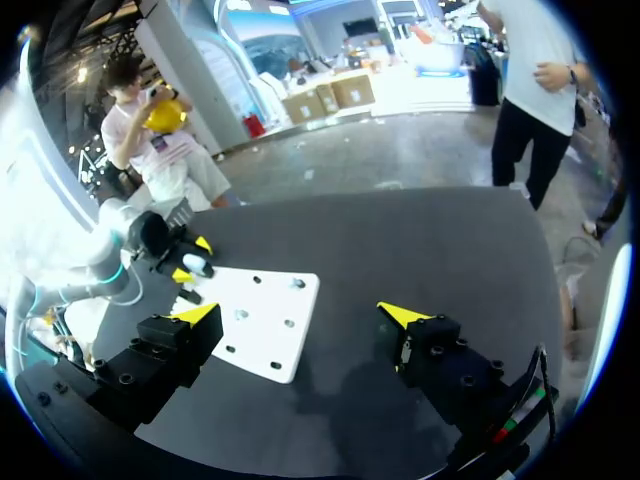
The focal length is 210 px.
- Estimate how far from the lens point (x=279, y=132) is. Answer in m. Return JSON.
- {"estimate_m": 3.04}
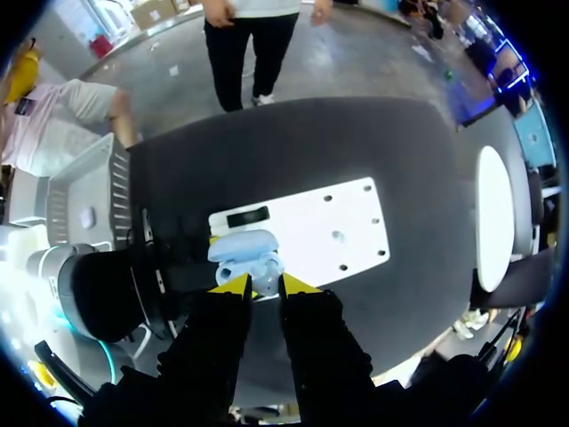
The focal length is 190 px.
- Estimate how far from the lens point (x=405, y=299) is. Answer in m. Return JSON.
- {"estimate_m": 0.29}
